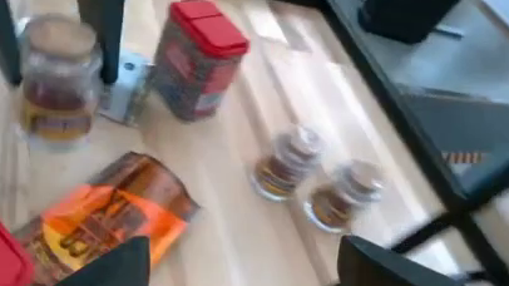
**Question:** If sunlight bounced off a mirror at the seasoning jar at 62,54 and landed on the red lid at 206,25, which way in the frame would the reflected light travel, right or left?
**Answer:** right

**Question:** If this photo were flipped upside down, would the red lid appear below the orange-red packet at 133,202?
**Answer:** yes

**Question:** If the camera image is displayed rotated a half-turn, which side, left or right, would the seasoning jar be on relative to the red lid?
**Answer:** right

**Question:** If a sonar at the camera pinged, whose echo would come back last, the seasoning jar or the orange-red packet at 133,202?
**Answer:** the orange-red packet

